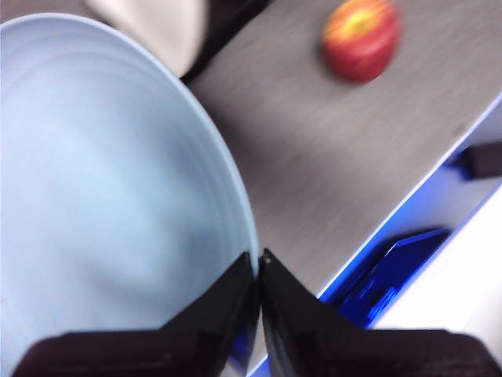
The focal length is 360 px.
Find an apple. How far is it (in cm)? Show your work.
Location: (361, 33)
Opposite edges: (321, 41), (398, 41)
Apparent size = 398 - 321 = 77 px
True size ≈ 7.0 cm
Depth = focal length × true size / apparent size = 360 × 7.0 / 77 = 32.7 cm
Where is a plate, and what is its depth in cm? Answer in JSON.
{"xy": [126, 211], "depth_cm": 17.4}
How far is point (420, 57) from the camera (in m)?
0.376
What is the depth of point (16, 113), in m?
0.169
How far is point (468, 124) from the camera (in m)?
0.347
